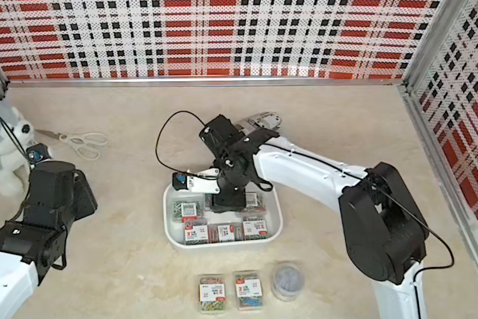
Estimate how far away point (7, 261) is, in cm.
54.2
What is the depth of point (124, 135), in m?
1.125
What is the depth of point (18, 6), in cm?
108.8
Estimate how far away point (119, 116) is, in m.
1.183
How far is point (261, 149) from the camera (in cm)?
69.4
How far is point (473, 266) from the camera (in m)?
0.912
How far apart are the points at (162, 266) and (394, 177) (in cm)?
51.9
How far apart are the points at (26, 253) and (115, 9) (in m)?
0.720
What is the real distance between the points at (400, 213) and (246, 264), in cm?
42.1
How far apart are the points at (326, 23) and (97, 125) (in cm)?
66.8
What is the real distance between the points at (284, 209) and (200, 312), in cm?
26.5
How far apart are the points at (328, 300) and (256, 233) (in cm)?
18.6
